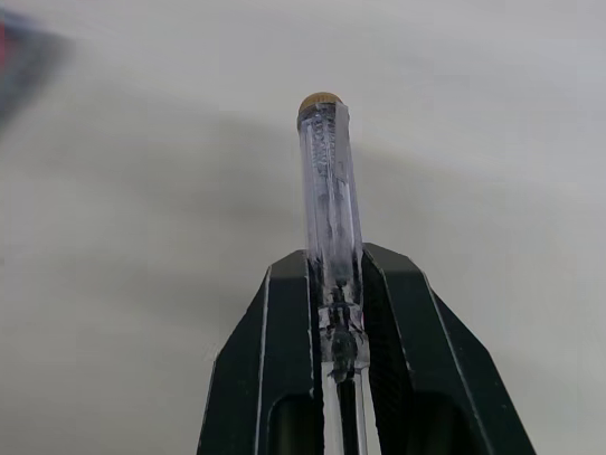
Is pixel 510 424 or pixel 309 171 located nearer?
pixel 510 424

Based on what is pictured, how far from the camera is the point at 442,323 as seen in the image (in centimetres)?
6.6

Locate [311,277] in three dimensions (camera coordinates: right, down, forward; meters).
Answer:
(0.001, 0.009, 0.082)

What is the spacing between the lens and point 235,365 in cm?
6.2

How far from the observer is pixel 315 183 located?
9.5 cm

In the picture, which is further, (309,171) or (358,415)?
(309,171)

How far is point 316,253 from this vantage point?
0.284 feet

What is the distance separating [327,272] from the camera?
8.5 centimetres

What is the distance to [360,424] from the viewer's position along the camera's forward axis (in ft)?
0.251

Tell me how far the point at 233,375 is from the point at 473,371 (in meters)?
0.034

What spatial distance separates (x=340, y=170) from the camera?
3.80 inches

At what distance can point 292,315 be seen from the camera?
2.70 inches

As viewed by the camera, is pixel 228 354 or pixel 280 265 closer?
pixel 228 354

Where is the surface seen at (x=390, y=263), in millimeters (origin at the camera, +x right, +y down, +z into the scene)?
(16, 7, 82)

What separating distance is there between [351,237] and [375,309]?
0.71 inches
